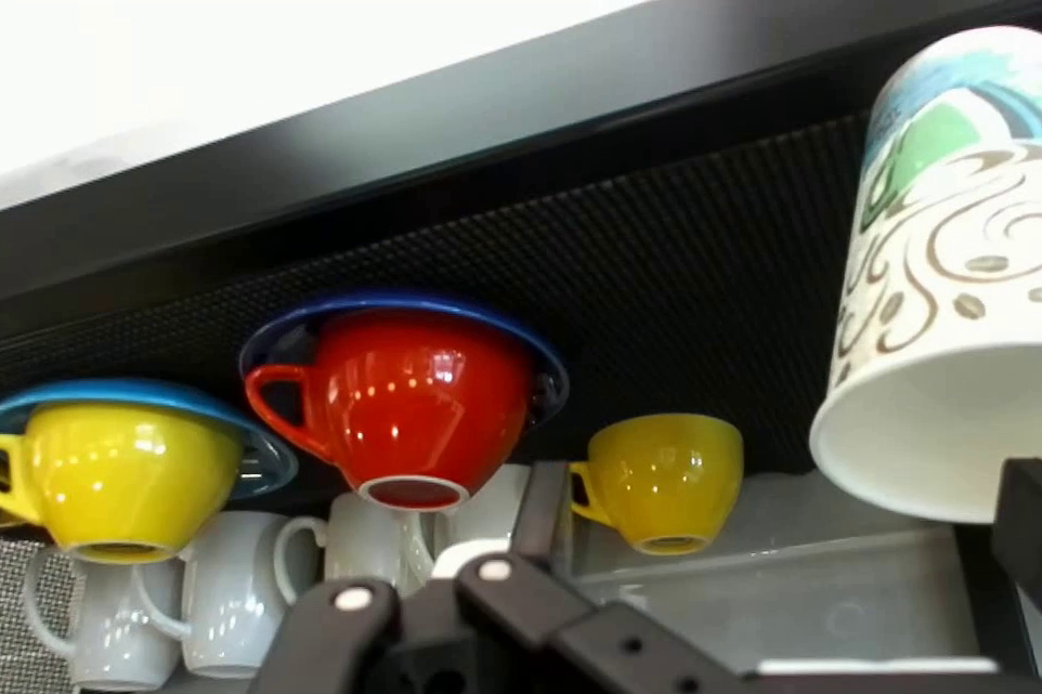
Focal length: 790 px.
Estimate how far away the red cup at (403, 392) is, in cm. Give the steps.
Physical span ≈ 8.5 cm
Endpoints: (327, 334), (500, 466)
Span in pixels = √((500 - 327)² + (466 - 334)²) = 218 px
Depth = focal length · physical span / span in pixels = 790 · 8.5 / 218 = 30.8 cm
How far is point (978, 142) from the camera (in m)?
0.187
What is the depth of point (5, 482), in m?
0.375
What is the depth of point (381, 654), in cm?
10.2
